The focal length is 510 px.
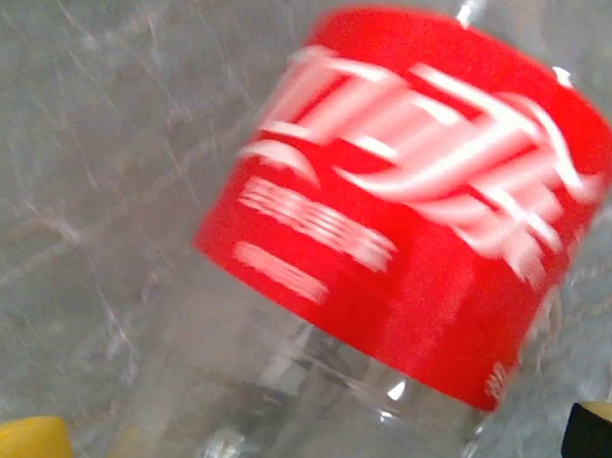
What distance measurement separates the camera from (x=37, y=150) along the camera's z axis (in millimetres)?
141

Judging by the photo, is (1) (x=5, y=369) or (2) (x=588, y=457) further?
(1) (x=5, y=369)

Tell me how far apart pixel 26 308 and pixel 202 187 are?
0.191 ft

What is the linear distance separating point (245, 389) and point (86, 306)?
1.91 inches

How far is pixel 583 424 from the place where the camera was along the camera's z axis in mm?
85

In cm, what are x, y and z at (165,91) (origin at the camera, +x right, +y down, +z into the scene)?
(-3.8, -3.8, 13.9)

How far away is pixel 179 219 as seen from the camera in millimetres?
134

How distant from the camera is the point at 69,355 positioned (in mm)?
132

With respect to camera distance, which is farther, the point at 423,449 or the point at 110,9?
the point at 110,9

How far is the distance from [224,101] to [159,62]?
0.022 meters

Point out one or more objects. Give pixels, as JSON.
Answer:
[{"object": "cola bottle", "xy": [405, 202]}]

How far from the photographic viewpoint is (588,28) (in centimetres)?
12.9

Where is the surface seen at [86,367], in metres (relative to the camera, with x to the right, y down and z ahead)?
(-0.058, 0.037, 0.131)

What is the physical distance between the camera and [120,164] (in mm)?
138

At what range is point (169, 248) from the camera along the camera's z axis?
0.133 metres

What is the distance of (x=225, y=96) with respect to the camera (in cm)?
13.7
